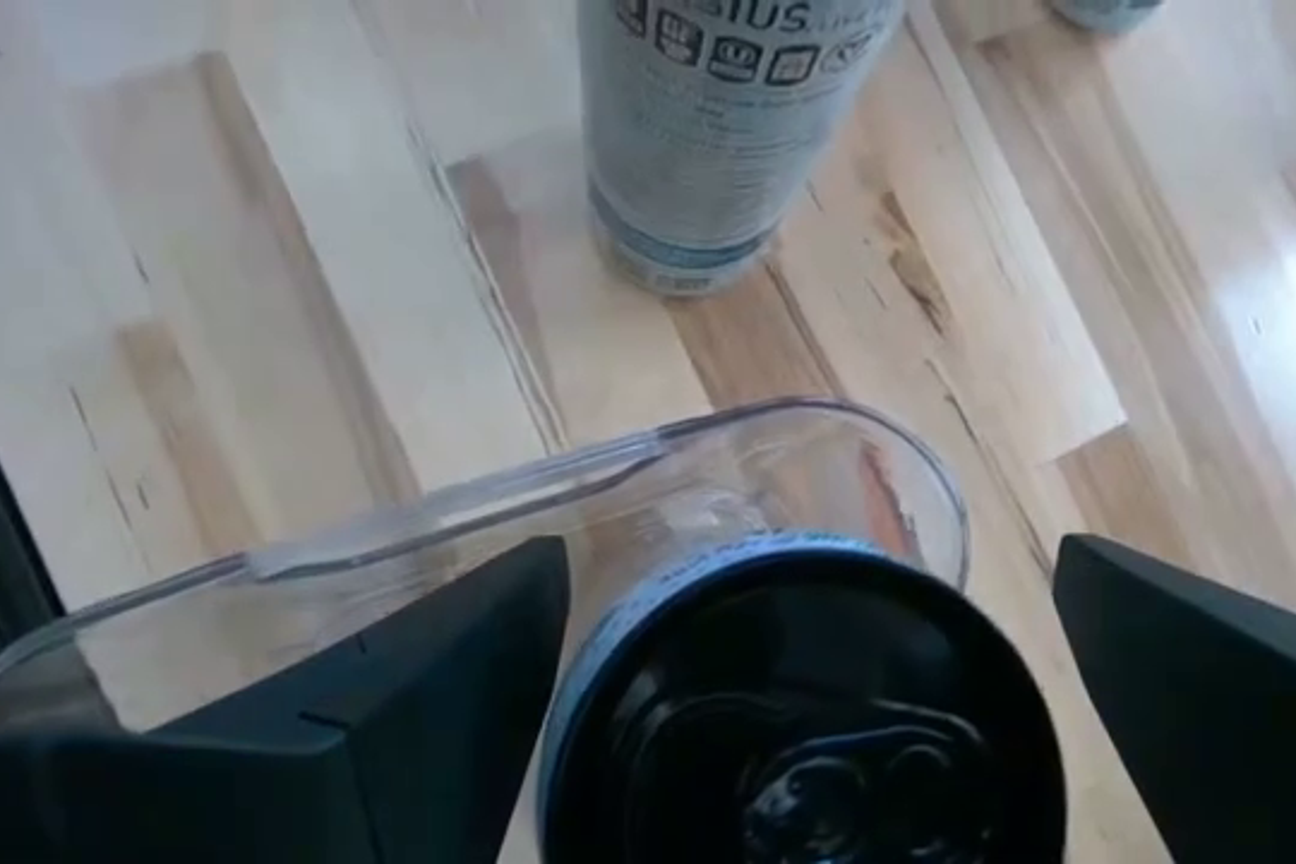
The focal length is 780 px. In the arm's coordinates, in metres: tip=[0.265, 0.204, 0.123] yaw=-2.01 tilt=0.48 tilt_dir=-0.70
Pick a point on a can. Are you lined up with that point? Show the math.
Can: at (721, 80)
Going straight down, the gripper lands at: (824, 564)
Gap right in the picture: about -0.013 m
Gap up in the picture: about 0.078 m
Picture right, in the arm's axes = (cos(yaw), sin(yaw)) = (cos(-2.01), sin(-2.01)) = (-0.425, -0.905)
Picture up, in the arm's axes = (-sin(yaw), cos(yaw)) = (0.905, -0.425)
Move = gap right * picture right + gap up * picture up = -0.013 * (-0.425, -0.905) + 0.078 * (0.905, -0.425) = (0.076, -0.021) m
Target = tip + move = (0.265, 0.204) + (0.076, -0.021) = (0.341, 0.183) m
Distance to move = sqrt(0.076^2 + (-0.021)^2) = 0.079 m
Lined up (within 0.02 m)? 0.079 >= 0.02, so no
